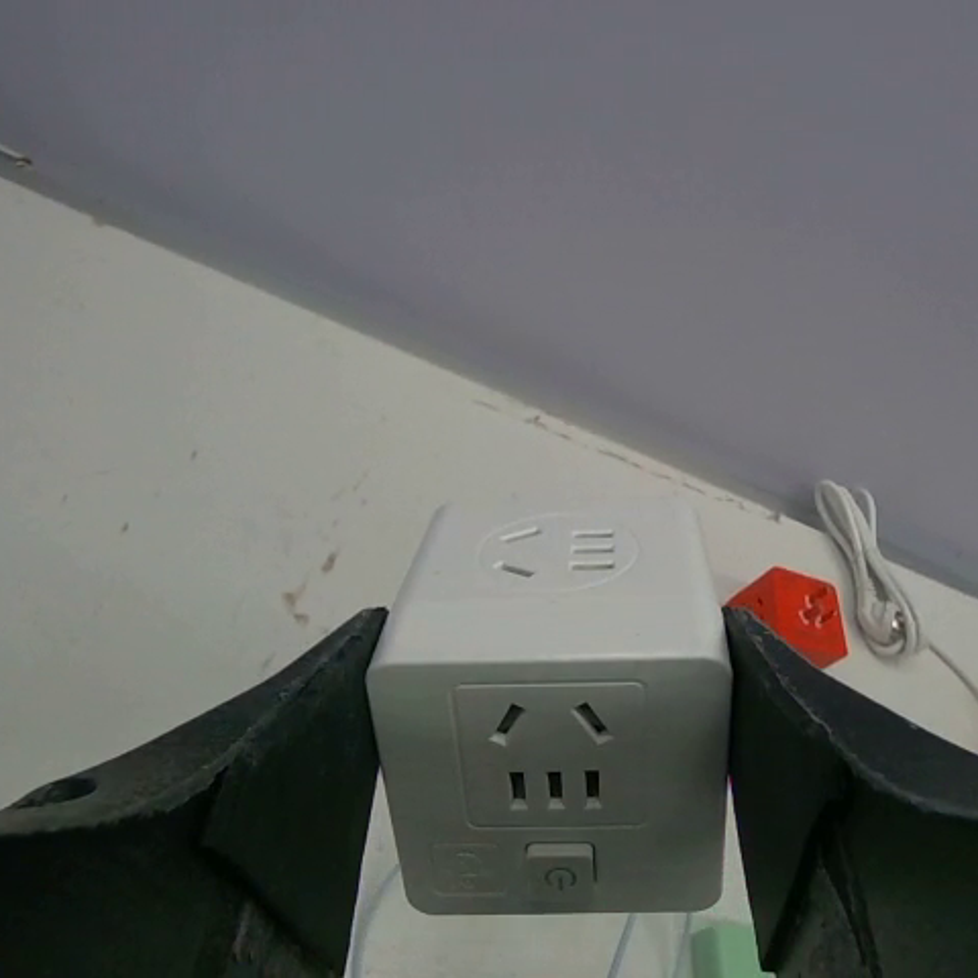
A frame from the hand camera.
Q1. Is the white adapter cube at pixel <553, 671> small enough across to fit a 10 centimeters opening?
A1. Yes

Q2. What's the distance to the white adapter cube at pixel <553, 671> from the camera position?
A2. The white adapter cube at pixel <553, 671> sits about 12.3 centimeters away.

